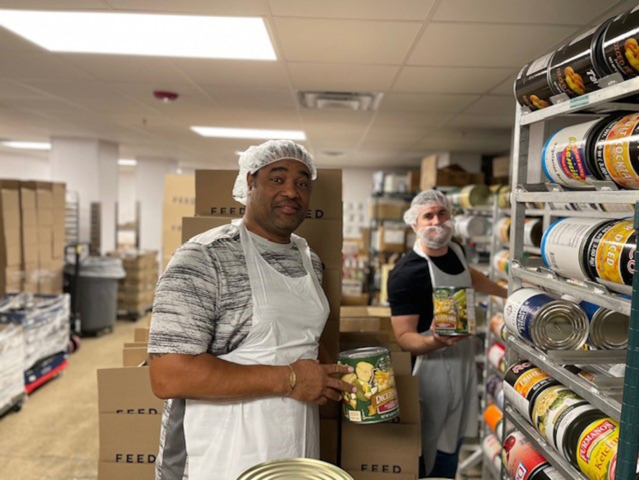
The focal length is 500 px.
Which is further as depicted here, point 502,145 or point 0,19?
point 502,145

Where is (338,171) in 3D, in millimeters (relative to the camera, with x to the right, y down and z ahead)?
(77, -273, 1994)

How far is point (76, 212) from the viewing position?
6.86m

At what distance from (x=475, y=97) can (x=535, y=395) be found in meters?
2.84

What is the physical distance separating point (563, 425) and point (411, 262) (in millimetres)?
1162

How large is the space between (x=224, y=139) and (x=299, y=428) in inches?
235

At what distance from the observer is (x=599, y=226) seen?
1240 mm

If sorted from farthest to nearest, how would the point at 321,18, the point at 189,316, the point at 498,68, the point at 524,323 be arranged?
the point at 498,68 > the point at 321,18 > the point at 524,323 > the point at 189,316

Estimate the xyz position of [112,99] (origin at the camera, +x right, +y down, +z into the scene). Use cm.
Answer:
(-182, -123, 438)

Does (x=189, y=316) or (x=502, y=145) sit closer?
(x=189, y=316)

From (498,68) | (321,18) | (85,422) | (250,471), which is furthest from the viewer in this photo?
(85,422)

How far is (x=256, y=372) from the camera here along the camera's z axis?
49.9 inches

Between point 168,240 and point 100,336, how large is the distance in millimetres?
3708

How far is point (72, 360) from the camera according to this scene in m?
5.25

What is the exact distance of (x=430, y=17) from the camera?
7.26 feet

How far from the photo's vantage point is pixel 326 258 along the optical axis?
1.98m

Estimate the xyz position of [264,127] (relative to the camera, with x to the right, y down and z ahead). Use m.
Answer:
(-0.62, -1.28, 5.66)

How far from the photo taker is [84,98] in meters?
4.40

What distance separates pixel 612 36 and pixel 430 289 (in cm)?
136

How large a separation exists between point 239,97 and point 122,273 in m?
3.24

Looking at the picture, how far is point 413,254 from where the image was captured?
7.88 ft

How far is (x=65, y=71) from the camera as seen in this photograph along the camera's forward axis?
3.50m

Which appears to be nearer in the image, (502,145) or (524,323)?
(524,323)
